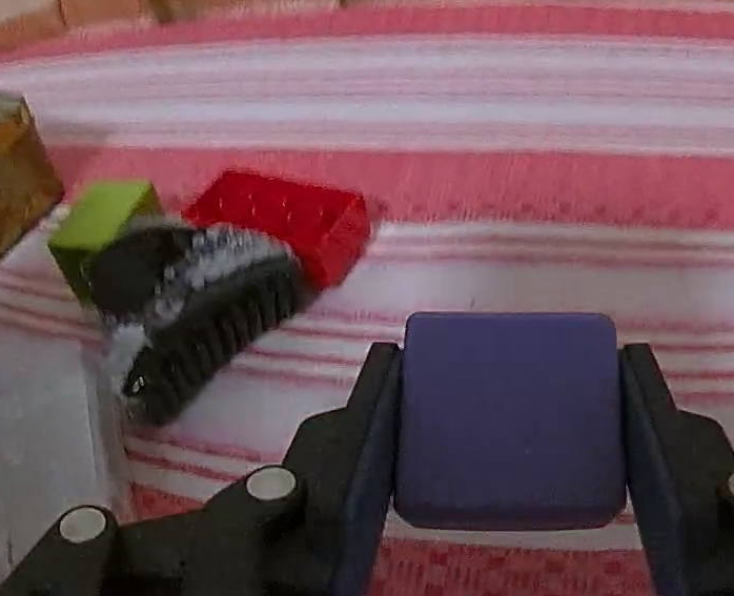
Q1. How far does the camera sit from pixel (164, 40)?
A1. 43.1 cm

Q2. What's the range from the camera to pixel (80, 491)?
A2. 15.3 cm

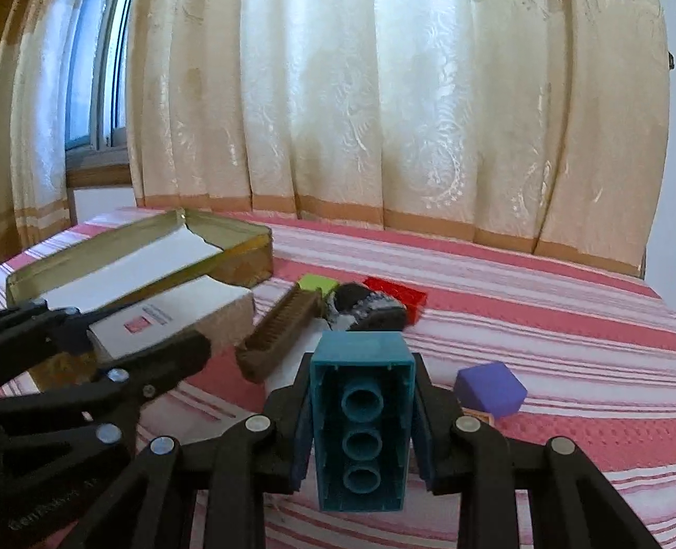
Q3. How far does the camera sit from pixel (428, 177)?
A3. 47.9 cm

Q4. What's the range from the camera to pixel (601, 329)?
A4. 27.3 cm

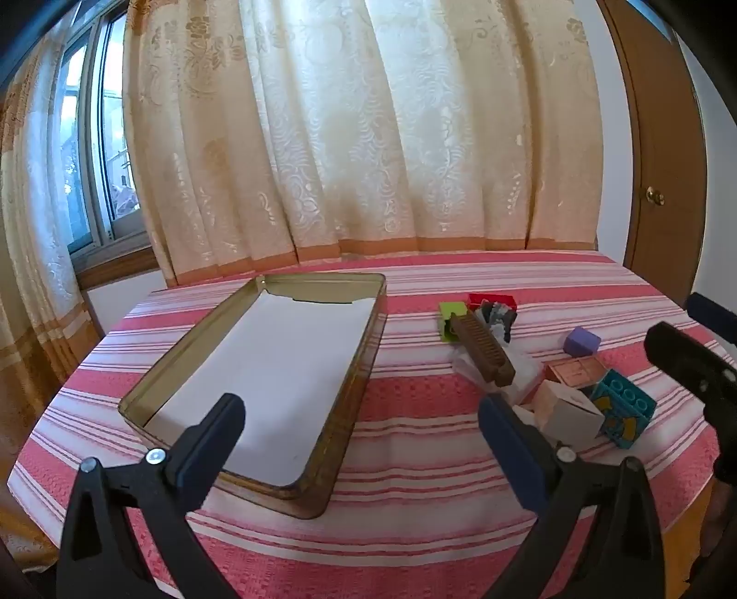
Q5. How far does the camera sit from pixel (524, 522)?
A5. 12.3 cm

Q6. What's the range from the camera to pixel (160, 451)?
A6. 6.2 cm

